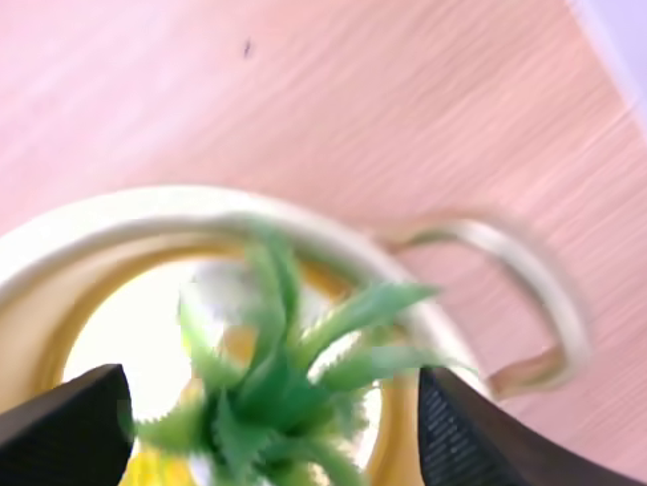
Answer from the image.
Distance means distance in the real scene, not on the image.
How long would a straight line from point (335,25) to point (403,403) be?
About 124 mm.
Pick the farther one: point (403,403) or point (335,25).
Point (403,403).
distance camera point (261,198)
About 160 mm.
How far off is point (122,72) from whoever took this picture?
About 152 mm.
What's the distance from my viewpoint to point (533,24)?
About 154 mm.
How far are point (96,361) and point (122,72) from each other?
About 92 mm.
